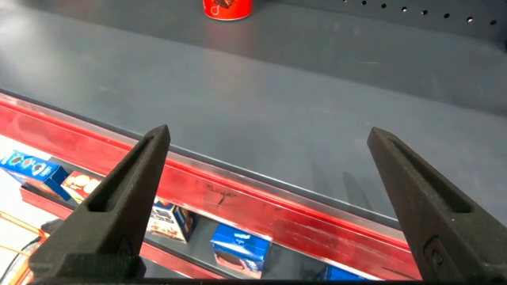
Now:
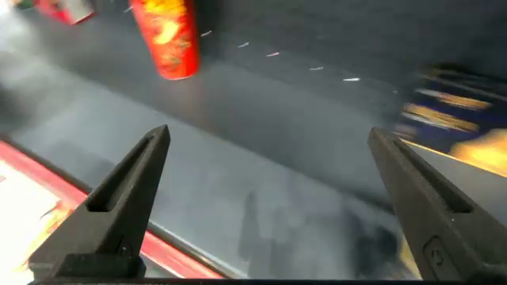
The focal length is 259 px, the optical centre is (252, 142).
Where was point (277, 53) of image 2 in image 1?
out of view
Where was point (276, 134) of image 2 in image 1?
[374, 51]
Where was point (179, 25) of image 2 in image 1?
out of view
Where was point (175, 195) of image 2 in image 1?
[265, 131]
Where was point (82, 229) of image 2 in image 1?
on the gripper
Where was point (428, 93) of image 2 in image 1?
out of view
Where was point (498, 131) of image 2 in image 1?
out of view
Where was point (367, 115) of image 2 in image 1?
[477, 25]
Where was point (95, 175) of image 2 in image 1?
[124, 116]
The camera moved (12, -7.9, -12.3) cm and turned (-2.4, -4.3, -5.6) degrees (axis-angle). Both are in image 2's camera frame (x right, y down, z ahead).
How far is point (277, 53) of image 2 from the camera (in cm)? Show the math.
In image 1: out of view, so can't triangulate
Depth ≈ 43.8 cm
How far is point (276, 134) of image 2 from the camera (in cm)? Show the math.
In image 1: (374, 51)
Lens distortion: small
Corrected for the turn = (374, 51) rotated by (2.4, 4.3, 5.6) degrees = (410, 49)
Parallax in x = 410 - 276 = 134 px
Pixels from centre = 410 - 252 = 158 px
Depth = (focal length · move right - pixels from centre · move ahead) / parallax = (259 · 12 - 158 · (-12.3)) / 134 = (3108 - (-1943.4)) / 134 = 5051.4 / 134 = 37.7 cm
